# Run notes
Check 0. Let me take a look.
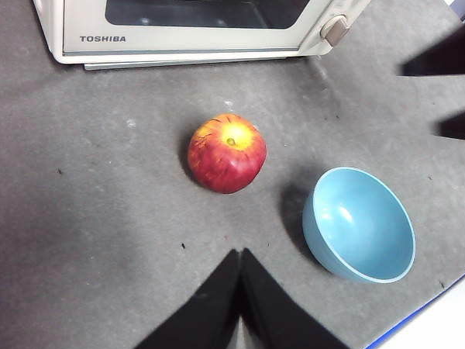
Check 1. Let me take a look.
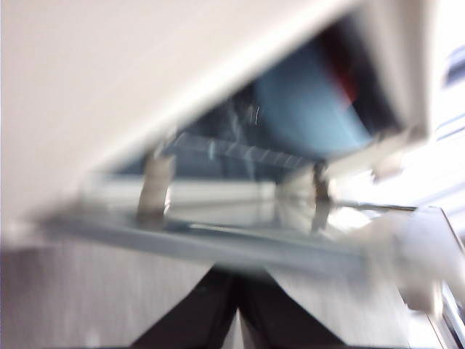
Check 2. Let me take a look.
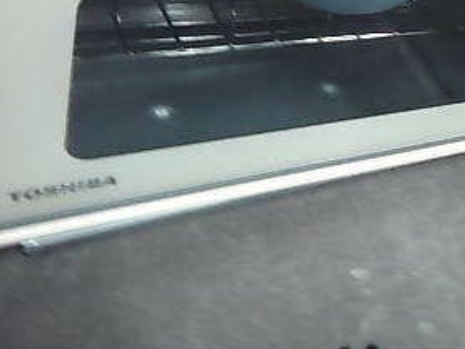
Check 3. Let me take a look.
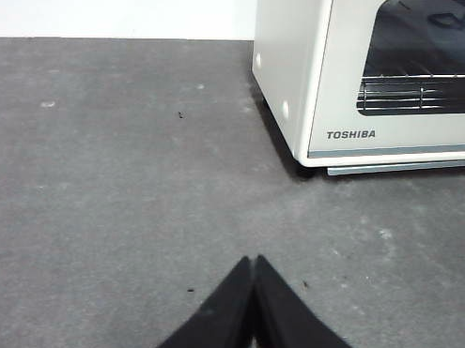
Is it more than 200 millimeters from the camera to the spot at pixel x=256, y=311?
no

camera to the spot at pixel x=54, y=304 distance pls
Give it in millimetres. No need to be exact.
260

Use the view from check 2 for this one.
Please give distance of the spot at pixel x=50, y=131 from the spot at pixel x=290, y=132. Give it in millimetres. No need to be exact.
110

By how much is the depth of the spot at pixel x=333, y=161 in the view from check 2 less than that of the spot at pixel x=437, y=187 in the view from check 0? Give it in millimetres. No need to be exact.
128

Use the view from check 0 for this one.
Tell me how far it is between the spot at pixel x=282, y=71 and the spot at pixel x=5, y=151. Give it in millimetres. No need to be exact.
357

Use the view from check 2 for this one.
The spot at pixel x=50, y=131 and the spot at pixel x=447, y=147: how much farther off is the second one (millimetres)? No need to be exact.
133

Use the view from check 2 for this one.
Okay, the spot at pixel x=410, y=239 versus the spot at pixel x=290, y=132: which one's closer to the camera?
spot at pixel x=290, y=132

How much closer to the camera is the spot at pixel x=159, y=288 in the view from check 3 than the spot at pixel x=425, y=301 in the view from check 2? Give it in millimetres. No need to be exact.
121

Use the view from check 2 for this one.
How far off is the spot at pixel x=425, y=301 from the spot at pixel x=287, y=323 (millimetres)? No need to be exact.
80

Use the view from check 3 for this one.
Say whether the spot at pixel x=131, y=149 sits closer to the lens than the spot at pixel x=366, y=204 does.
no

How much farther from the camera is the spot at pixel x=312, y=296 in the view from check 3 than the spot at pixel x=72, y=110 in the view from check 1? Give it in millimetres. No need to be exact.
187

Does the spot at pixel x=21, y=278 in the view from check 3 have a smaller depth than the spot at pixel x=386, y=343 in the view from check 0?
yes

